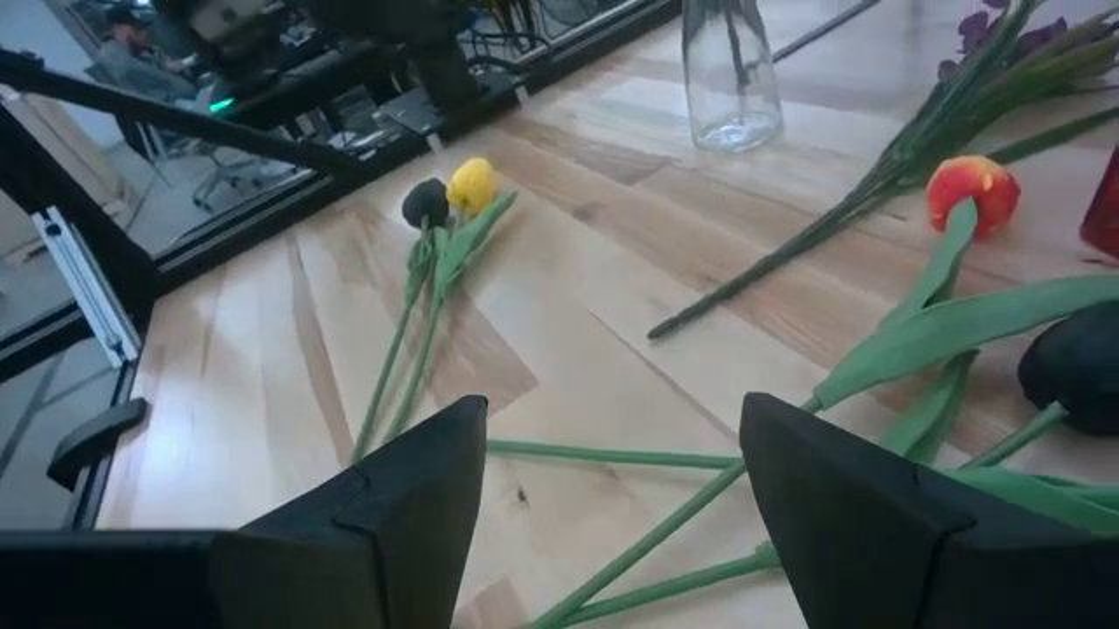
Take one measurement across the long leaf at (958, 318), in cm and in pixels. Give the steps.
Physical span ≈ 1.6 cm
Edge pixels: (952, 300), (970, 348)
Span in pixels = √((970 - 952)² + (348 - 300)²) = 51 px
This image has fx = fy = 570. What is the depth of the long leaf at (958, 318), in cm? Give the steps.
Distance = focal length × physical span / span in pixels = 570 × 1.6 / 51 = 17.9 cm
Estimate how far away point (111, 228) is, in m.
0.498
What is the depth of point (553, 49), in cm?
66.4
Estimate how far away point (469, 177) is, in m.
0.419
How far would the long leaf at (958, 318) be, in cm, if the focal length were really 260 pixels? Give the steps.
Distance = focal length × physical span / span in pixels = 260 × 1.6 / 51 = 8.2 cm
